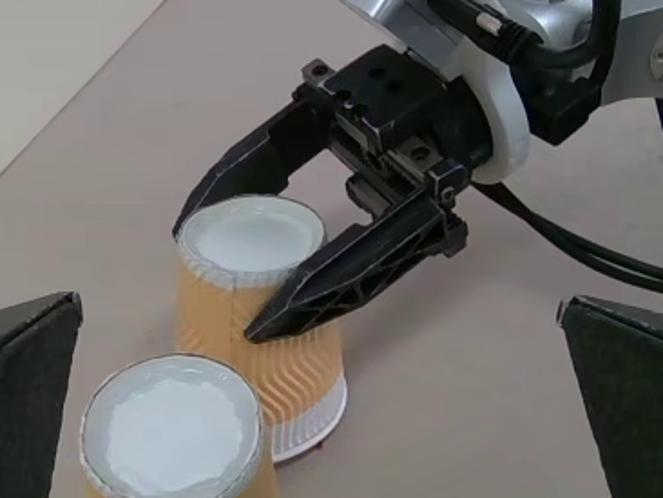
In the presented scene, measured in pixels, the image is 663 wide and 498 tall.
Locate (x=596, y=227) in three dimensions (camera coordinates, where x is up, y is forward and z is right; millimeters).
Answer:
(12, 424, 149)

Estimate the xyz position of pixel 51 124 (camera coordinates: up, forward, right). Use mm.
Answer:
(85, 475, -190)

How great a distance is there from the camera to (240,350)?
0.823 feet

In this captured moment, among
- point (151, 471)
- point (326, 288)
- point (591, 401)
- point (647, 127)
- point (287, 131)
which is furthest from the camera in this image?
point (647, 127)

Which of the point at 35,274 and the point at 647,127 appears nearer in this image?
the point at 35,274

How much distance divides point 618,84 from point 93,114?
33.6 cm

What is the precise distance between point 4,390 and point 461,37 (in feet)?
0.688

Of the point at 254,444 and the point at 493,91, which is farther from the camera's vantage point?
the point at 493,91

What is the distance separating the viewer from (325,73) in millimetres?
294

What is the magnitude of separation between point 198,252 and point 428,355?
13.6cm

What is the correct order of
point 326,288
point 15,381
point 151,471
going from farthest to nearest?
point 326,288 → point 151,471 → point 15,381

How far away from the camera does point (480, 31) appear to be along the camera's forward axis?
0.759 feet

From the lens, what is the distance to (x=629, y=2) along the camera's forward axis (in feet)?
0.923

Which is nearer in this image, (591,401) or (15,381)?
(15,381)

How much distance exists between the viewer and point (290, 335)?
246 mm

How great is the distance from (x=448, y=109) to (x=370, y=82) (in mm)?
33

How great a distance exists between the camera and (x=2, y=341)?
0.242 ft

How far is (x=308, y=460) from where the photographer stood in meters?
0.288

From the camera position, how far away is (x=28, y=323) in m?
0.081

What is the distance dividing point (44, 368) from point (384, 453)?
0.229 m

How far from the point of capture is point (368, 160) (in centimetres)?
28.8

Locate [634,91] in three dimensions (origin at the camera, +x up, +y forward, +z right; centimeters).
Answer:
(6.3, 30.3, 12.1)

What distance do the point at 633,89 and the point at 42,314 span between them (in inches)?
10.82
